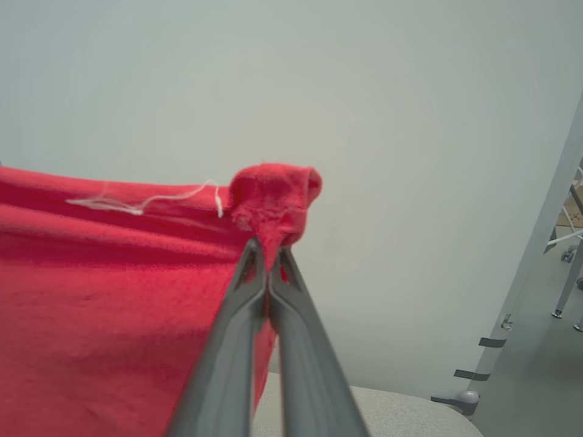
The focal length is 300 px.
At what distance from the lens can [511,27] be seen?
0.395 meters

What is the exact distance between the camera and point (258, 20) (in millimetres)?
459

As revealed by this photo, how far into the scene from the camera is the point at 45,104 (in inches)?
22.69

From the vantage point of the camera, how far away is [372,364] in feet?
2.239

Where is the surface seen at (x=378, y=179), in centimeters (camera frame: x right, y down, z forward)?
(14.3, -6.5, 51.8)

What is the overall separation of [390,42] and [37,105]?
2.330 ft

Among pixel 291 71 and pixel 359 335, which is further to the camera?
pixel 359 335

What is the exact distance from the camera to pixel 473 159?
47.2cm

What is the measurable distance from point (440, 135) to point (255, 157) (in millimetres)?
298

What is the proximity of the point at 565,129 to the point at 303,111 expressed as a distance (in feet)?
1.197

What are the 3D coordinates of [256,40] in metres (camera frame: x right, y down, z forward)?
(-0.056, -0.286, 0.472)

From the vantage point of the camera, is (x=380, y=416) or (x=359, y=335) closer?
(x=380, y=416)

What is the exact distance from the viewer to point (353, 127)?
1.618ft

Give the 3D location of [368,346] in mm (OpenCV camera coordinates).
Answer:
(166, 277, 667)

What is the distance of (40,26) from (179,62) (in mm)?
305

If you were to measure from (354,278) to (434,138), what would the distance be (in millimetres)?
290

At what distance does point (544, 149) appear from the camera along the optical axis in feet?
1.473

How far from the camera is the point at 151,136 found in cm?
57.2

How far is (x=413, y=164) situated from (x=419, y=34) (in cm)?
18.2

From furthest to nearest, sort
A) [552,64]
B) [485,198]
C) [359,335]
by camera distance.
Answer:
[359,335]
[485,198]
[552,64]

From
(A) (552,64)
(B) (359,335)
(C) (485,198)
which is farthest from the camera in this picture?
(B) (359,335)

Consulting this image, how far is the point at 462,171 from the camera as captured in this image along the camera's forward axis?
482 millimetres

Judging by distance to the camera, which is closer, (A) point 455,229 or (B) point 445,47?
(B) point 445,47
